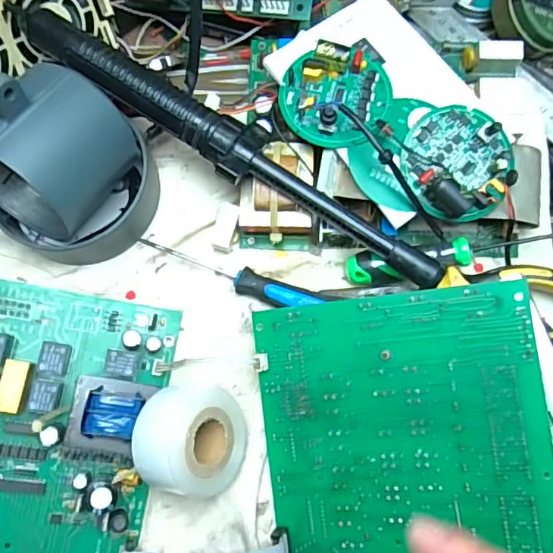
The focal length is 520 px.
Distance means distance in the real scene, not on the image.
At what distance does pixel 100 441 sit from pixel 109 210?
5.79 inches

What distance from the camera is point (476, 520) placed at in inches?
11.22

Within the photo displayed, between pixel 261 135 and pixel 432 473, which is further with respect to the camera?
pixel 261 135

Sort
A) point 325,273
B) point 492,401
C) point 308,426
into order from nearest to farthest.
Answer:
point 492,401, point 308,426, point 325,273

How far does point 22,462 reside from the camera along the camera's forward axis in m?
0.308

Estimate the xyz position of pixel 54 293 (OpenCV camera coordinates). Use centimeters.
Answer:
(-14.2, 1.1, 33.2)

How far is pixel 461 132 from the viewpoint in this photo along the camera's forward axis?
0.325 metres

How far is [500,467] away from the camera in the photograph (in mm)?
282

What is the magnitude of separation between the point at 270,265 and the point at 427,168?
0.119 m

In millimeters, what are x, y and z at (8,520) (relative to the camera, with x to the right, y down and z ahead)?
(-155, 141, 301)

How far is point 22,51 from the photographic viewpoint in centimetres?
34.9

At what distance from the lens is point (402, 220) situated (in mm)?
326

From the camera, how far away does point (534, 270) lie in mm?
327

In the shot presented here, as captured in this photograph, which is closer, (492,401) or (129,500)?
(492,401)

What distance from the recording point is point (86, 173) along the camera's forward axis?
30.7 centimetres

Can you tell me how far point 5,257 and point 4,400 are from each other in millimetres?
112

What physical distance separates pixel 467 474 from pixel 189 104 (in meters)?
0.270

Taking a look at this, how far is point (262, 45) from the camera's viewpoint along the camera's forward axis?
0.383 m

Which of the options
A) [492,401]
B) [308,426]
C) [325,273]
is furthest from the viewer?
[325,273]

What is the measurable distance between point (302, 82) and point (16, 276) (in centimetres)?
23.4

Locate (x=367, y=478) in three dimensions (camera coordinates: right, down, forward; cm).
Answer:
(5.3, 11.8, 30.4)

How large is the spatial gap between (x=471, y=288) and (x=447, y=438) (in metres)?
0.085

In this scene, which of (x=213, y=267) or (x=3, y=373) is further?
(x=213, y=267)
